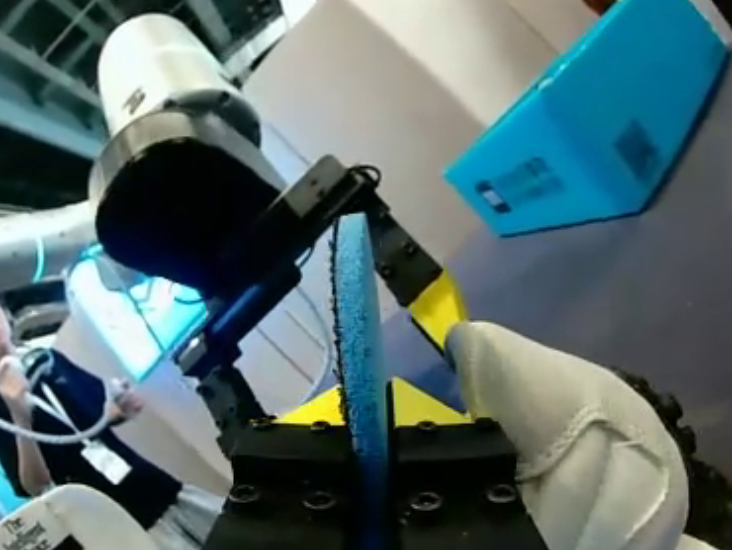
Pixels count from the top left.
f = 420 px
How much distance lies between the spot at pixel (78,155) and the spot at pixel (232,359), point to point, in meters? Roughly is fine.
6.1

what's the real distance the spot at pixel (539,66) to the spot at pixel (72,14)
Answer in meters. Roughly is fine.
4.7

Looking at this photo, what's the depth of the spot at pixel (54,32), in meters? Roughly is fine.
3.1

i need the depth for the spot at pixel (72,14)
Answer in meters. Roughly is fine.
3.1

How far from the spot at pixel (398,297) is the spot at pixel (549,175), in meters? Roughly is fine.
0.3

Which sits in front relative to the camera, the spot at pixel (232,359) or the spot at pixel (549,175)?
spot at pixel (232,359)

